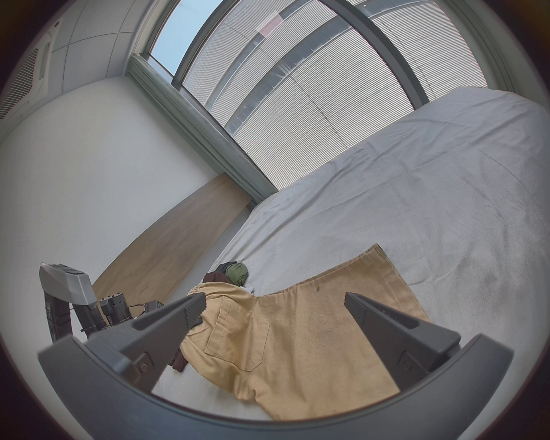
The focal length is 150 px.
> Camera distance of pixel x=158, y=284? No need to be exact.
approximately 70 centimetres
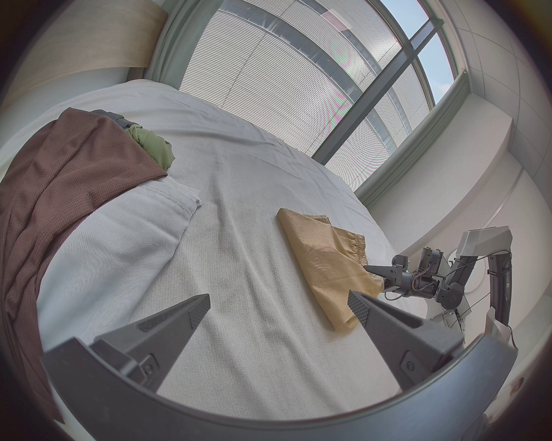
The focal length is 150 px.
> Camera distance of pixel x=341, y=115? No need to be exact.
approximately 114 centimetres
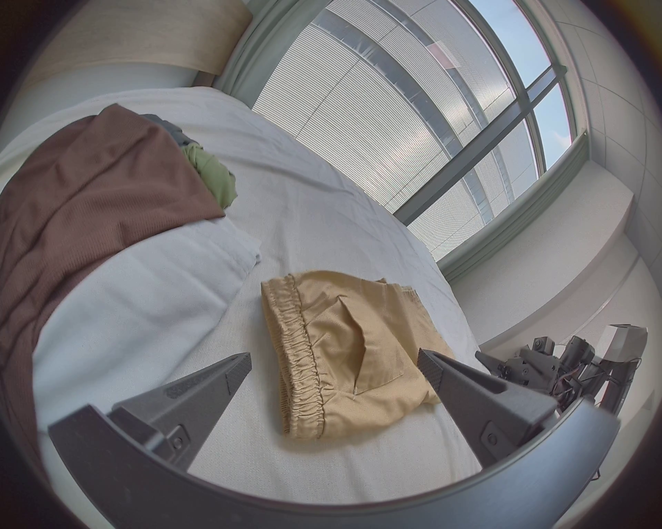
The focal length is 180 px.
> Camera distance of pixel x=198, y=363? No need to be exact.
approximately 12 centimetres
